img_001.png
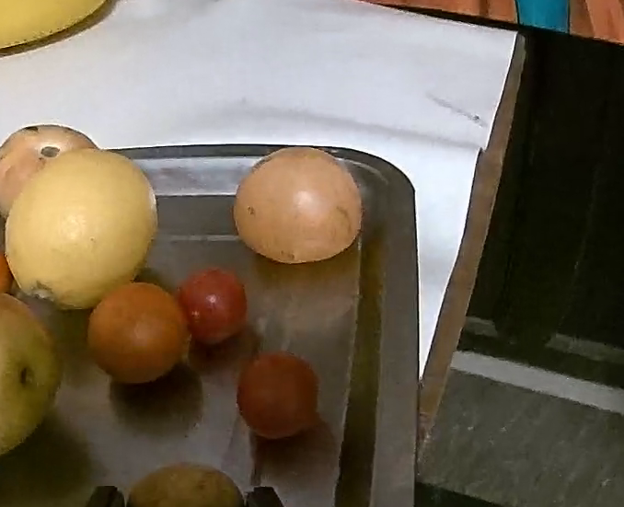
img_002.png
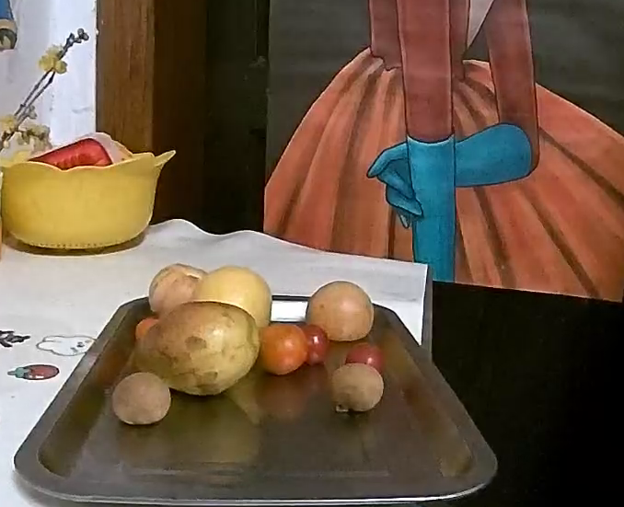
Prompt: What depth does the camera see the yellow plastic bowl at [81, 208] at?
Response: About 678 mm.

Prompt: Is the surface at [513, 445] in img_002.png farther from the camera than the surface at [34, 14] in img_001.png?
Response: Yes.

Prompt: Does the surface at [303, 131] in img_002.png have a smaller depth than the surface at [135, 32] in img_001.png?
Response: No.

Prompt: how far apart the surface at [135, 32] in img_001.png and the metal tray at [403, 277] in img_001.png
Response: About 358 mm.

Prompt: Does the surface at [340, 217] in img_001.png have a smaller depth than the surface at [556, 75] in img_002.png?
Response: Yes.

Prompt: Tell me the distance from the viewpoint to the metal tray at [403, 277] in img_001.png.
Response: About 237 mm.

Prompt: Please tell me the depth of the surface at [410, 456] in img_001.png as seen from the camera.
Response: About 176 mm.

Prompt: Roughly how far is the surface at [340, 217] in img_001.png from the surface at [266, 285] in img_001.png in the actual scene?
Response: About 37 mm.

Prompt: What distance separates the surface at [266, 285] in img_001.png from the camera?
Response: About 254 mm.

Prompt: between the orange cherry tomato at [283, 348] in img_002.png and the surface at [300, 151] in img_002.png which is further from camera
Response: The surface at [300, 151] in img_002.png.

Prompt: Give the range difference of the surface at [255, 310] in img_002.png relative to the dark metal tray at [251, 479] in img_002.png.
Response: About 156 mm.

